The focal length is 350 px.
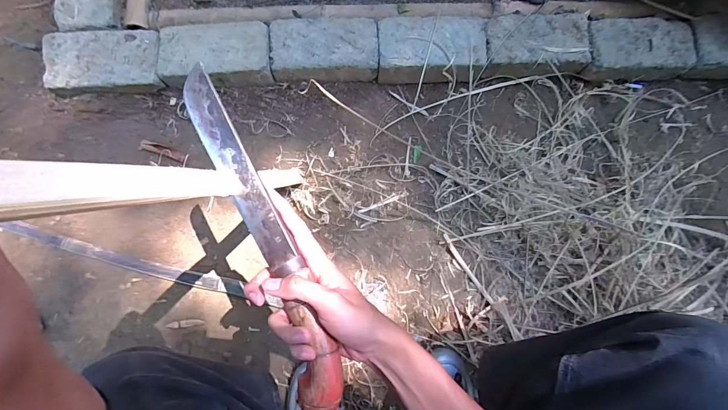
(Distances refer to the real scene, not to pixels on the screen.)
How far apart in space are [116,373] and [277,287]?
0.136 m

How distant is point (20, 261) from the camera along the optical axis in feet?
2.088

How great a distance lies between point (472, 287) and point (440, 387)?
0.380m

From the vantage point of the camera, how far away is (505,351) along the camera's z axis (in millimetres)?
523

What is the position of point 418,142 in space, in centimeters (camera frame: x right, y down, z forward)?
(11.3, -12.8, 73.3)

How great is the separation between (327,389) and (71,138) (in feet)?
2.374

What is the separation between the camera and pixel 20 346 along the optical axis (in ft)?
0.365

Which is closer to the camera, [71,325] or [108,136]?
[71,325]

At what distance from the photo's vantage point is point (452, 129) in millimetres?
735

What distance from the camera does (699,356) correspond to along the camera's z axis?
284 mm

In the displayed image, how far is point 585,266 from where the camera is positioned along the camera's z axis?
64.3cm

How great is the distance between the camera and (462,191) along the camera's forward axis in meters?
0.707

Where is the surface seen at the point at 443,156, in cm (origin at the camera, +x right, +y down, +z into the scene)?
(16.3, -9.9, 72.9)

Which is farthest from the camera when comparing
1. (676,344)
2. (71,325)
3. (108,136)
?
(108,136)

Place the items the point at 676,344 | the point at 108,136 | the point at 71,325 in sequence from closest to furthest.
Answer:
1. the point at 676,344
2. the point at 71,325
3. the point at 108,136

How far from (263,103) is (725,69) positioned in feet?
3.084

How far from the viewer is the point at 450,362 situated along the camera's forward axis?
61.0cm

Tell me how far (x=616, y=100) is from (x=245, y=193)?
0.794 metres

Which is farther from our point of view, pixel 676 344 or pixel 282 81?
pixel 282 81

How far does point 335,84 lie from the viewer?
72.6cm

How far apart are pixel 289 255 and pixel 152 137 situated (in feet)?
1.788

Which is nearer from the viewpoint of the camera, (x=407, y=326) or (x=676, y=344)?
(x=676, y=344)

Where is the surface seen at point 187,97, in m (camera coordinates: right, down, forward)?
(-0.177, -0.108, 0.351)
